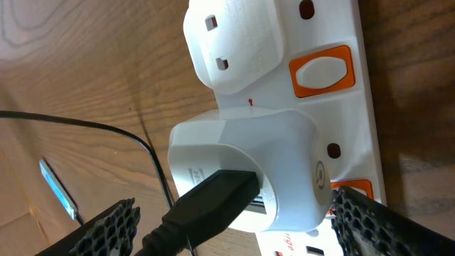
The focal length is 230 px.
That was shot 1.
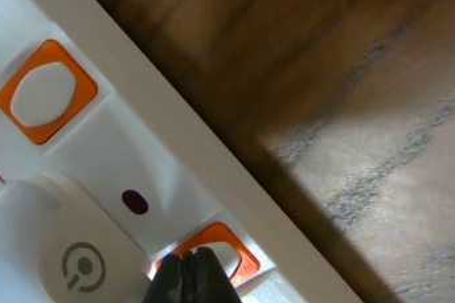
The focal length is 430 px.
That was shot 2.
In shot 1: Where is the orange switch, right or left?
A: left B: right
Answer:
B
